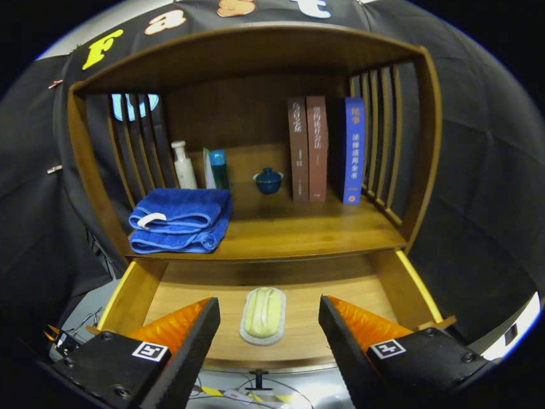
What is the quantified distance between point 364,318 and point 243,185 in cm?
52.9

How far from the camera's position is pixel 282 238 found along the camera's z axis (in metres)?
0.349

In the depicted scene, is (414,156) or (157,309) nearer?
(157,309)

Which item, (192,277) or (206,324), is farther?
(192,277)

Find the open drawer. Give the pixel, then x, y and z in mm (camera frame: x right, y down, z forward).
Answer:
(188,298), at (-170, 215, 352)

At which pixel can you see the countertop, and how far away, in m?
(296, 232), 0.362 m

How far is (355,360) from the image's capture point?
0.193ft

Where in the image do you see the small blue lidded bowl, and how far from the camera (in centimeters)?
[268,180], 48.9 centimeters

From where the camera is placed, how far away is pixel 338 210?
42.2 cm

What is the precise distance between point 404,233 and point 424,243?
2.137 ft

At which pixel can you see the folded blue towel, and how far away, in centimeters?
(179, 221), 33.3 centimeters

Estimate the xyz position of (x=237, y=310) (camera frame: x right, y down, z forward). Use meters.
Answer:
(-0.063, 0.220, 0.329)

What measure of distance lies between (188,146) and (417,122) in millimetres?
885

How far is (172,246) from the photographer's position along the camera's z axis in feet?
1.027

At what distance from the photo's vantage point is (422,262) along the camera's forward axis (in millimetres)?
755

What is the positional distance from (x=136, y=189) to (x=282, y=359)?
0.490 metres

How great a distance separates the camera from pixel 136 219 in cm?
31.5

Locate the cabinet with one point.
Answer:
(252,51)

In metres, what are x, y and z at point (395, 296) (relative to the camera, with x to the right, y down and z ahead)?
(0.221, 0.183, 0.288)

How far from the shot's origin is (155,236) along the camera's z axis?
312 mm

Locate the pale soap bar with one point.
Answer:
(263,312)

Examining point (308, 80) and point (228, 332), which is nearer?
point (228, 332)

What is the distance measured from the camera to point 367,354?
0.195 feet
